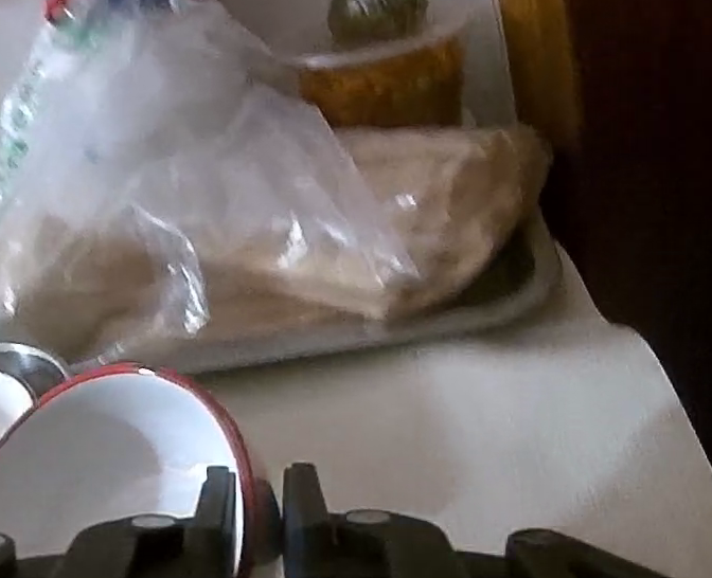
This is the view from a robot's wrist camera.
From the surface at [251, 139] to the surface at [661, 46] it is 224 millimetres.
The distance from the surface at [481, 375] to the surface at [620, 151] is 182 millimetres.
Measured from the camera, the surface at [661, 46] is 382 millimetres away.
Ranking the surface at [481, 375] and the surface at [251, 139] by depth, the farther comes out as the surface at [251, 139].
